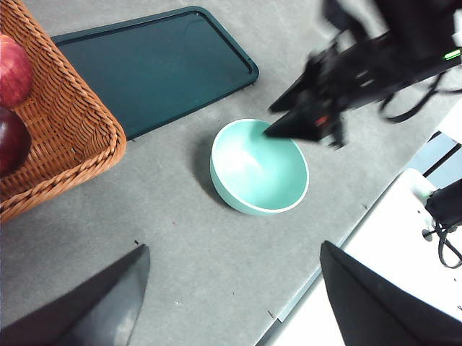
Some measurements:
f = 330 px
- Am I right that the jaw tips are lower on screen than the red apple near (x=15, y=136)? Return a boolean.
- True.
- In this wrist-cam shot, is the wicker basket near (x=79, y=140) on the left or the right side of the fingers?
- Left.
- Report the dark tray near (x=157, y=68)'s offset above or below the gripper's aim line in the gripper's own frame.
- Up by 4.9 centimetres.
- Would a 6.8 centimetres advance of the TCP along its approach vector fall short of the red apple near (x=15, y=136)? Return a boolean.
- True
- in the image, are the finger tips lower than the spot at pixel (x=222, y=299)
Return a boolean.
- False.
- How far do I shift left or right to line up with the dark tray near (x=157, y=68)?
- Left by 10.8 centimetres.
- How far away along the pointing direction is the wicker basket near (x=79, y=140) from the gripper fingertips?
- Approx. 22.2 centimetres.
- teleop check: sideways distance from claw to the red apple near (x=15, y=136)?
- Left by 18.7 centimetres.
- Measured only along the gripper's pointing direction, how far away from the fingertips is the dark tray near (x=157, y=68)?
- Approx. 36.5 centimetres.
